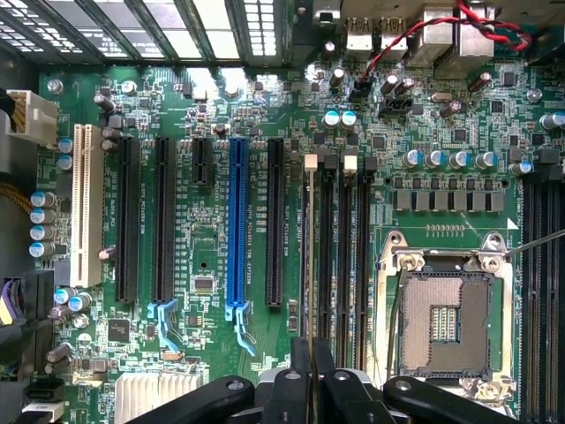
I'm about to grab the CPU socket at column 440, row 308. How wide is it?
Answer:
around 5.0 cm
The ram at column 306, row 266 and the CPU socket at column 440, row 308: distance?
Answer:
around 7.9 cm
